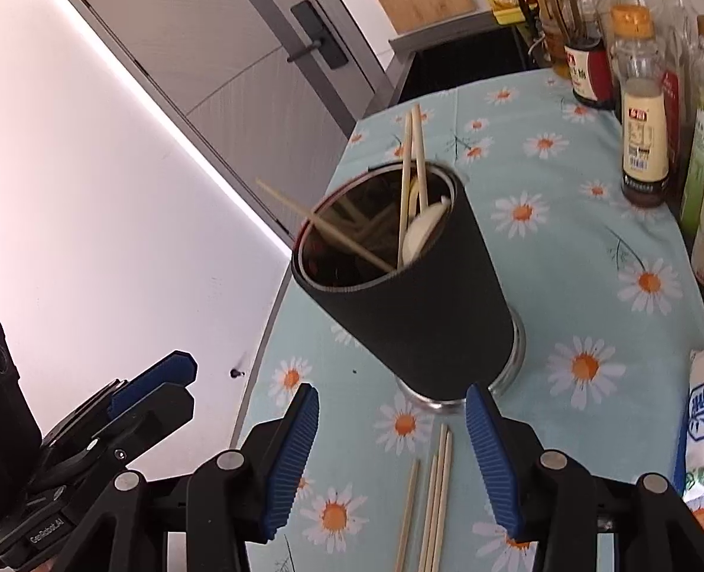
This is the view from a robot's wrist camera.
Based on this photo, what's the distance between the surface at (x=355, y=24) and the surface at (x=511, y=489) (centimeters)? Leave out the unit. 124.1
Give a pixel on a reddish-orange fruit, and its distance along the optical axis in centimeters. not visible
At which pixel can you see the desk, and how far away, in centimeters? (x=560, y=277), 28.6cm
Is the distance from the camera to the surface at (x=580, y=132) smaller than the distance from the camera to the surface at (x=145, y=347)? Write 1 for yes and 0 for no. 1
What distance is the black utensil holder from the camera at (centimeters)? Leave out the unit. 17.2
